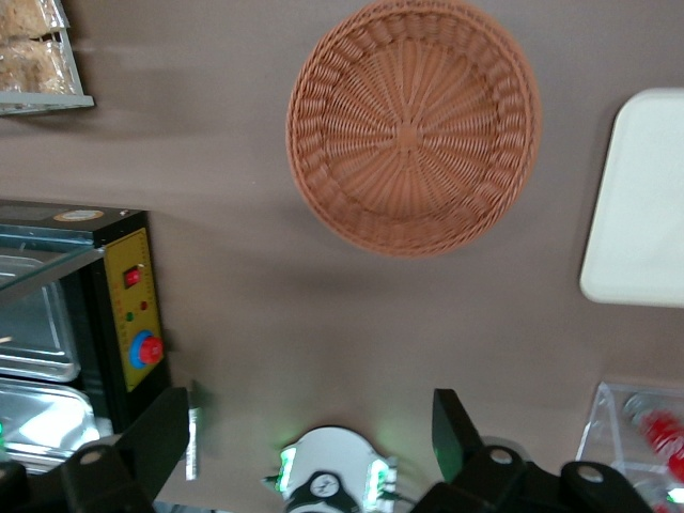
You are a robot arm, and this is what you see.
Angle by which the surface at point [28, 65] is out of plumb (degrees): 72
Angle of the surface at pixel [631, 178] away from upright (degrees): 88
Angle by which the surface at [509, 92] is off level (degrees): 64
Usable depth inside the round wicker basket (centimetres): 5.0
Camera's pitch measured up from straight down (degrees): 22
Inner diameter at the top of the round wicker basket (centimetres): 27.5
